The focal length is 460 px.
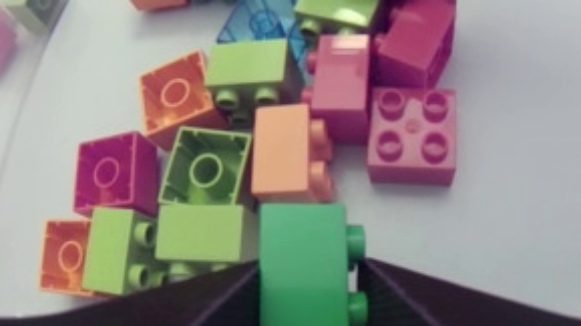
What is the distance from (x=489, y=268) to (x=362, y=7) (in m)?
0.109

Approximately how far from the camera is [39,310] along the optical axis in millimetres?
189

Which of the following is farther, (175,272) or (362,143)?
(362,143)

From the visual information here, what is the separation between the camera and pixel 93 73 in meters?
0.231

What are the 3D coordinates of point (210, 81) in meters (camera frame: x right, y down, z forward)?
(-0.031, -0.031, 0.169)

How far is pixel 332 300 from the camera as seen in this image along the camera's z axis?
9.8 centimetres

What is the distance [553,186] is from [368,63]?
0.282 ft

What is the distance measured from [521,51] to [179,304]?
17.6 centimetres

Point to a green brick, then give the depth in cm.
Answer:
[304,272], 10.0 cm

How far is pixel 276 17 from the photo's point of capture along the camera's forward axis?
0.619 feet

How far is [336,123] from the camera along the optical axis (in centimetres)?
16.3

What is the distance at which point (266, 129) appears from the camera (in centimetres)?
15.7

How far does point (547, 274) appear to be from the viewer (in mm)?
144

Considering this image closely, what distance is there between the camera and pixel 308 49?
0.618ft

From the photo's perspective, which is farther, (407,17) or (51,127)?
(51,127)

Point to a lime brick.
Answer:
(200, 238)

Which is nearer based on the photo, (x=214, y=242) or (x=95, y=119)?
(x=214, y=242)

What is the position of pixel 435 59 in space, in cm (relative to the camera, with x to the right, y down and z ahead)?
(5.3, -3.8, 15.9)

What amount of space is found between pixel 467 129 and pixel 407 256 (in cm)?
5.6
